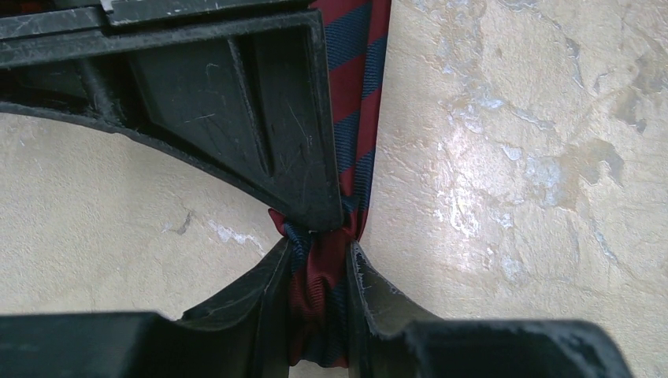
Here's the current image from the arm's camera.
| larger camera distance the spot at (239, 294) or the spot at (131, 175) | the spot at (131, 175) |
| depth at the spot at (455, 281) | 15.2 cm |
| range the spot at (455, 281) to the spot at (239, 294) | 10.3 cm |
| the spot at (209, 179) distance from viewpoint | 16.1 cm |
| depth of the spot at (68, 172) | 16.3 cm |
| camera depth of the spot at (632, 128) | 16.0 cm |
